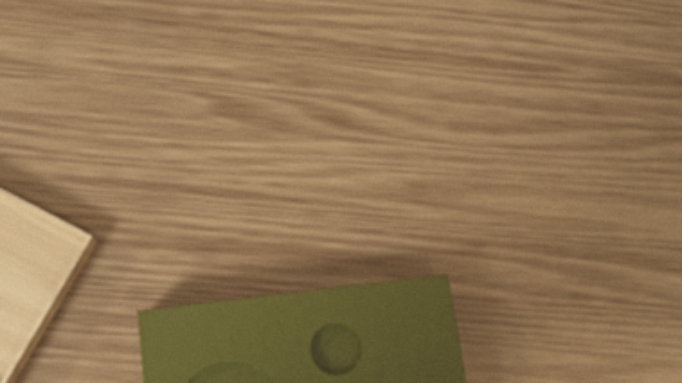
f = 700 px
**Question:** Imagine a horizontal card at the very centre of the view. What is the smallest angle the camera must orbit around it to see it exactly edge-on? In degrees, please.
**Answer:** 71°

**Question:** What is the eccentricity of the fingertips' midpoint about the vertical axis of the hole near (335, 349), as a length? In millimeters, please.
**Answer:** 70 millimeters

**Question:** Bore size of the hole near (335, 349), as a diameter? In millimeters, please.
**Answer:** 25 millimeters

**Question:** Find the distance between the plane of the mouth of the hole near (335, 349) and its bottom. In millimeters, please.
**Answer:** 5 millimeters

